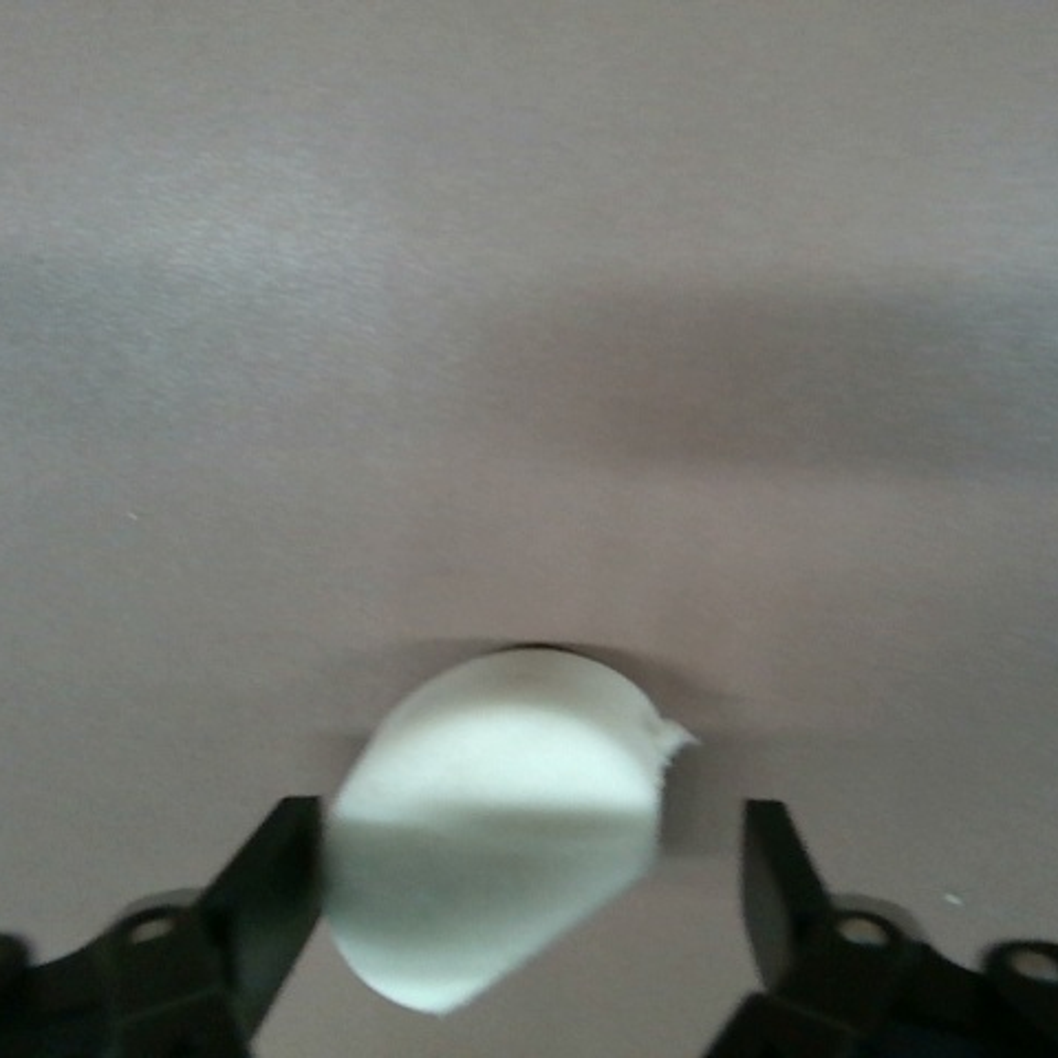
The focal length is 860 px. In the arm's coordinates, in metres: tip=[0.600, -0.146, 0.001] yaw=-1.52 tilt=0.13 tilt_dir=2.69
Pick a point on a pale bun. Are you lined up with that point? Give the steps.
Pale bun: at (501, 827)
Going straight down, the gripper lands at: (530, 861)
Error right in the picture ≈ 0.000 m
Error up in the picture ≈ 0.027 m
Picture right, in the arm's axes = (cos(yaw), sin(yaw)) = (cos(-1.52), sin(-1.52)) = (0.051, -0.999)
Picture up, in the arm's axes = (-sin(yaw), cos(yaw)) = (0.999, 0.051)
Move = error right × picture right + error up × picture up = 0.000 × (0.051, -0.999) + 0.027 × (0.999, 0.051) = (0.027, 0.001) m
Goal = tip + move = (0.600, -0.146) + (0.027, 0.001) = (0.627, -0.145) m
Distance to move = √(0.027² + 0.001²) = 0.027 m
Lined up (within 0.02 m)? 0.027 ≥ 0.02, so no
